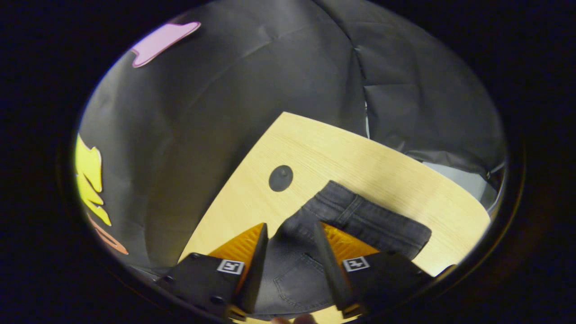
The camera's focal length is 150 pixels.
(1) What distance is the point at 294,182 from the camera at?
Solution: about 24.1 centimeters
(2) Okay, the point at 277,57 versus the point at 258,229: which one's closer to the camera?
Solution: the point at 258,229
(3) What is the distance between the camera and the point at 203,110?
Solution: about 24.8 centimeters
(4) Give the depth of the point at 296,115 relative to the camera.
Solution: about 32.8 centimeters
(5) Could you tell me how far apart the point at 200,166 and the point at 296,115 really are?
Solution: about 27.7 centimeters
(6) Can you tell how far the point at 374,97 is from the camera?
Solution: about 50.4 centimeters
